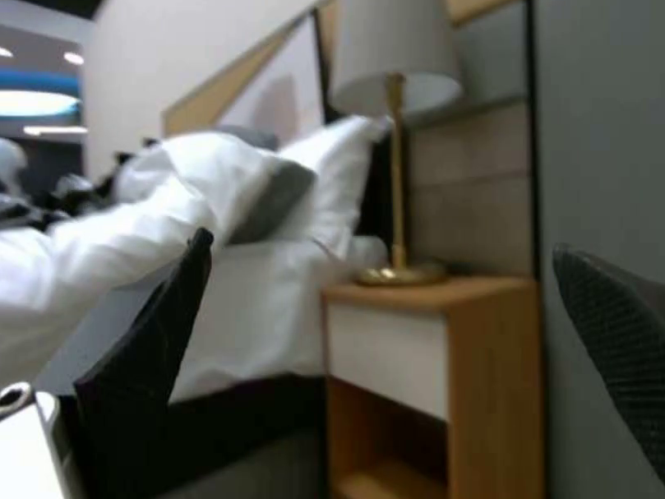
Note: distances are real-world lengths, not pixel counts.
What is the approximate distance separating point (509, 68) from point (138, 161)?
836mm

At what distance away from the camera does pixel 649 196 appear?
0.703 meters

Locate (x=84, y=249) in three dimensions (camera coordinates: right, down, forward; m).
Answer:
(-0.370, 0.001, 0.611)

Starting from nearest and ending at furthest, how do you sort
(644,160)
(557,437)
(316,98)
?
(644,160) → (557,437) → (316,98)

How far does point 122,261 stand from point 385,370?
0.482 metres

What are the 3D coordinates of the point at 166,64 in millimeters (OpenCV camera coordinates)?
(-952, -795, 2348)

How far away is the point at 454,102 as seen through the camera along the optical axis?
988 mm

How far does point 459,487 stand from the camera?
0.665m

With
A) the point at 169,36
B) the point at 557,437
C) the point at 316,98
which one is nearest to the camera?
the point at 557,437

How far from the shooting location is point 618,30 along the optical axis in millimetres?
727

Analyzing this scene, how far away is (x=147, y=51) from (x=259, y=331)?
2249mm

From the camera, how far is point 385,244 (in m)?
1.129

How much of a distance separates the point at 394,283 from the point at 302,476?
1.408 ft

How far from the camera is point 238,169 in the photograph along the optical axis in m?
0.848

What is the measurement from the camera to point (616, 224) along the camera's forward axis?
0.746 metres

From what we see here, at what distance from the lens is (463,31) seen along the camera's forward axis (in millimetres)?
957

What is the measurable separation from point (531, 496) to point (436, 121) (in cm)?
69.7

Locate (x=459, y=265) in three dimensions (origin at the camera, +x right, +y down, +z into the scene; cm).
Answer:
(32.5, 3.2, 101.0)

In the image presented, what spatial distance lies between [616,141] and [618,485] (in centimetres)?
52.0

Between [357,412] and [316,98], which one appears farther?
[316,98]

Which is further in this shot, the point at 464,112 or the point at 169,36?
the point at 169,36

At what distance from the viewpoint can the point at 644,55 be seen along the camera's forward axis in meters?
0.698

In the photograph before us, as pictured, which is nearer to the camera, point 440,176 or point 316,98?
point 440,176
